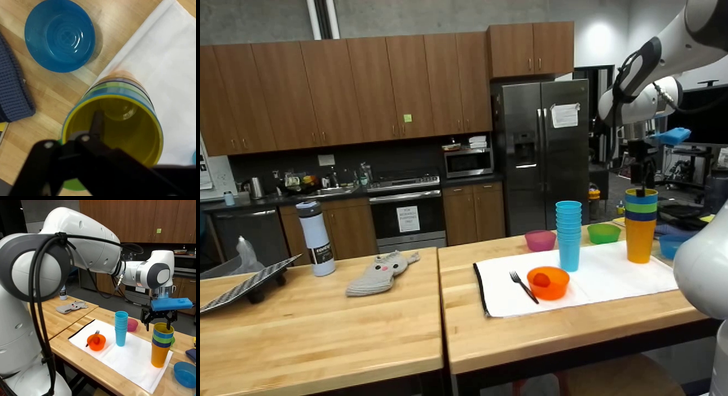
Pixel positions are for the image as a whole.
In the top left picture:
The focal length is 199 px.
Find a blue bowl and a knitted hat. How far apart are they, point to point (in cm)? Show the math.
Blue bowl: pixel (59, 35), depth ≈ 38.1 cm
Knitted hat: pixel (3, 67), depth ≈ 37.0 cm
Difference across the image ≈ 11.9 cm
Depth difference = 38.1 − 37.0 = 1.1 cm
Distance = √(difference across the image² + depth difference²) = √(11.9² + 1.1²) = 12.0 cm
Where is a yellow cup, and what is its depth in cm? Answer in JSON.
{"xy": [126, 139], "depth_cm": 26.0}
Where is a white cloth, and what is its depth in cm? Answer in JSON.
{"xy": [188, 70], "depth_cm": 38.7}
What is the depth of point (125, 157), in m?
0.091
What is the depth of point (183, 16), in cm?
36.1
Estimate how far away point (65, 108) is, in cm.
42.3
